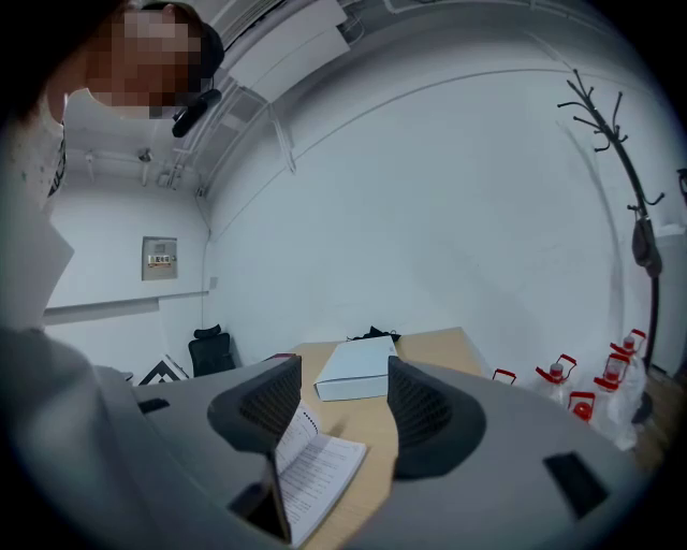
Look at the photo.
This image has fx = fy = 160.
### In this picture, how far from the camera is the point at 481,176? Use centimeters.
The depth of the point at 481,176 is 54.2 centimeters.

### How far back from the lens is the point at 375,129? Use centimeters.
The point at 375,129 sits 76.2 centimeters from the camera.

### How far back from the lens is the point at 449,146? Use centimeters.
Along the camera's viewing axis, the point at 449,146 is 59.3 centimeters out.

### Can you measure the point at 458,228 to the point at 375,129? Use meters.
The point at 458,228 and the point at 375,129 sit about 0.752 meters from each other.

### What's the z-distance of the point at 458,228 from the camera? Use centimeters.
The camera is separated from the point at 458,228 by 62.1 centimeters.

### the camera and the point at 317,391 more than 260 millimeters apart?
yes

